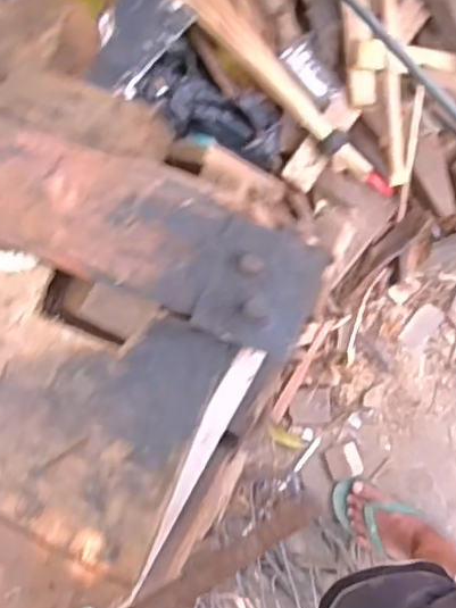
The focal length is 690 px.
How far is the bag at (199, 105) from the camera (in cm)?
104.0
